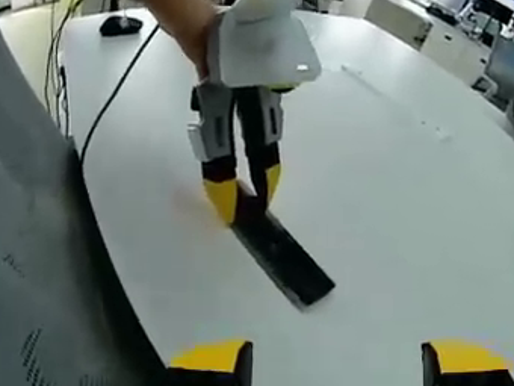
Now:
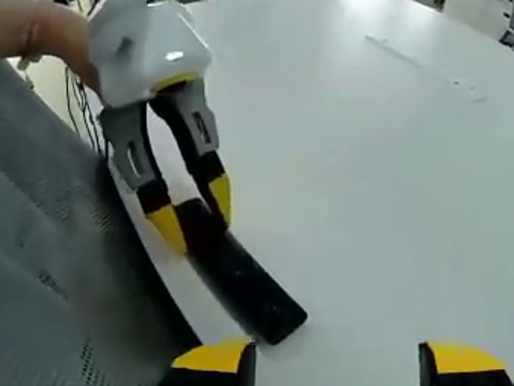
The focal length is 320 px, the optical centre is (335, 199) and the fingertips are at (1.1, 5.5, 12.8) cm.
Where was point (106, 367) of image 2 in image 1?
[48, 359]
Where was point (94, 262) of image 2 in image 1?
[50, 244]
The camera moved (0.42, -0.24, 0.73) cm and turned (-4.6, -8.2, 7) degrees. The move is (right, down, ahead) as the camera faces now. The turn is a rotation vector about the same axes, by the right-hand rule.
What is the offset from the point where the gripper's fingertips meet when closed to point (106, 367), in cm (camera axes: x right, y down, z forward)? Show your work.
In image 1: (48, 359)
Lens distortion: too large to triangulate
Depth by eye ≈ 16.7 cm
Right of the camera ≈ -17.0 cm
Down from the camera ≈ 12.5 cm
From the fingertips = (right, down, depth) − fingertips = (-17.0, 12.5, 16.7) − (1.1, 5.5, 12.8) = (-18.1, 7.0, 3.9) cm
Is that point where the fingertips would close? no
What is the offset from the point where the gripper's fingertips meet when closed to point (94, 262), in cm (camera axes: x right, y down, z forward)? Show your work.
In image 1: (50, 244)
Lens distortion: too large to triangulate
Depth by eye ≈ 21.9 cm
Right of the camera ≈ -21.3 cm
Down from the camera ≈ 5.6 cm
From the fingertips = (right, down, depth) − fingertips = (-21.3, 5.6, 21.9) − (1.1, 5.5, 12.8) = (-22.4, 0.1, 9.1) cm
Is that point where the fingertips would close? no
